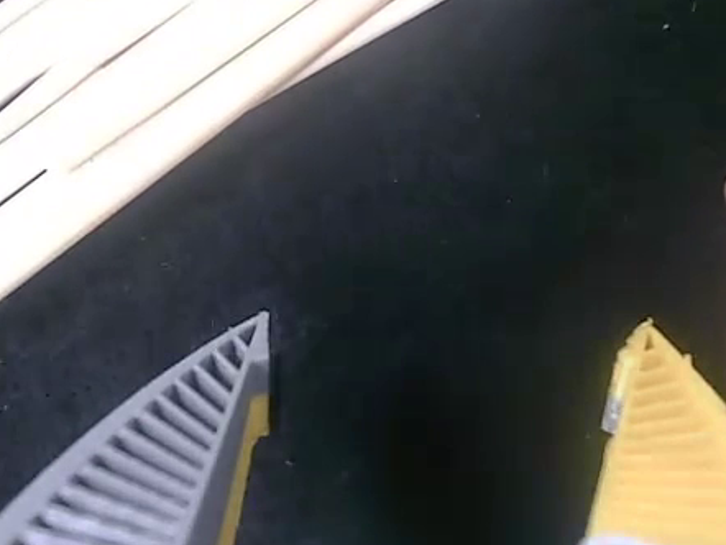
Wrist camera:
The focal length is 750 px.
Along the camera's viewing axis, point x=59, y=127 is 16.0 centimeters out.
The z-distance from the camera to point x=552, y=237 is 15.4 centimeters.
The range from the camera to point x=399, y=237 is 15.7 centimeters.
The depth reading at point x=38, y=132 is 16.1 centimeters.
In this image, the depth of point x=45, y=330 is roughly 15.9 centimeters.
